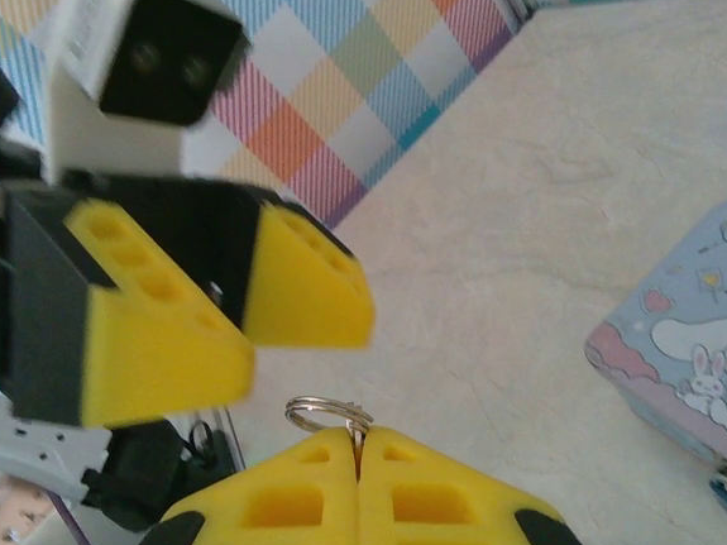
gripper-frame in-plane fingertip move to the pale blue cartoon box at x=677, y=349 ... 169 millimeters to the right, then 78 millimeters down
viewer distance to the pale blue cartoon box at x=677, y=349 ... 257 millimeters
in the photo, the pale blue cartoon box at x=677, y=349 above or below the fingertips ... above
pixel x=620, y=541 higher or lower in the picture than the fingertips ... lower
